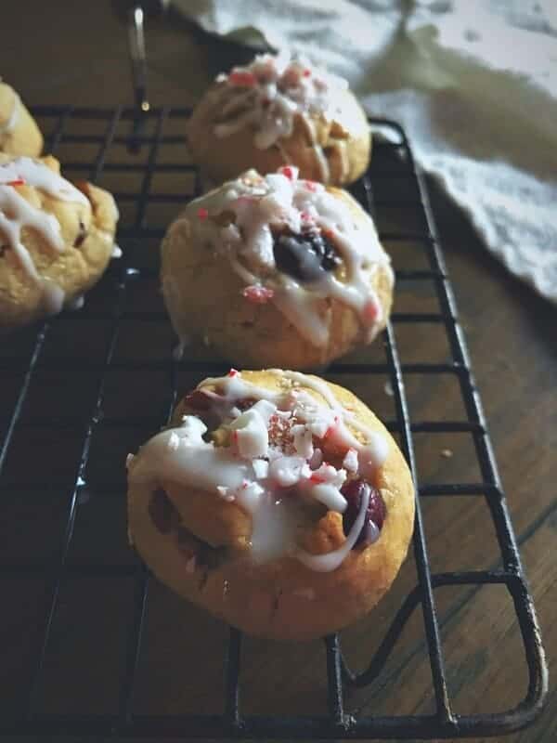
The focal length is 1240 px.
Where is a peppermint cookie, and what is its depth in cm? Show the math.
Pixel: (272, 503)
Edge pixels: (130, 456), (406, 551)
Apparent size = √((406 − 130)² + (551 − 456)²) = 292 px
Physical size ≈ 5.3 cm
Depth = focal length × physical size ÷ apparent size = 1240 × 5.3 ÷ 292 = 22.5 cm
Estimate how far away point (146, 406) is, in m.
0.281
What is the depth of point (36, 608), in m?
0.240
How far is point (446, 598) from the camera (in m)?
0.252
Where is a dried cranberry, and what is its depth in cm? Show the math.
Pixel: (355, 507)
Edge pixels: (357, 480), (364, 540)
Apparent size = √((364 − 357)² + (540 − 480)²) = 60 px
Physical size ≈ 1.1 cm
Depth = focal length × physical size ÷ apparent size = 1240 × 1.1 ÷ 60 = 22.7 cm
